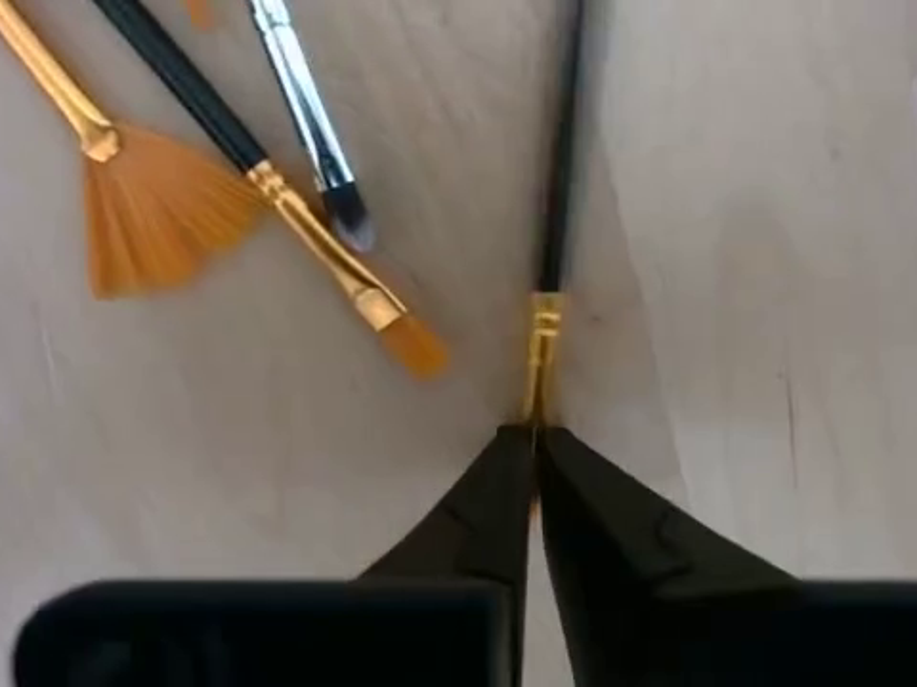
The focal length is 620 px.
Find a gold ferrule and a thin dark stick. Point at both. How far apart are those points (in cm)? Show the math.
Gold ferrule: pixel (379, 306), depth: about 9.0 cm
Thin dark stick: pixel (562, 170), depth: about 8.5 cm
Gap across the image: about 3.2 cm
Depth gap = 9.0 - 8.5 = 0.5 cm
Straight-line distance = sqrt(gap across the image^2 + depth gap^2) = sqrt(3.2^2 + 0.5^2) = 3.2 cm
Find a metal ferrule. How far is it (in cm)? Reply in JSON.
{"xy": [298, 75], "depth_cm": 7.9}
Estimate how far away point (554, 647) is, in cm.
11.4
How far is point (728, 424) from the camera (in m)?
0.100
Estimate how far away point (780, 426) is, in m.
0.100
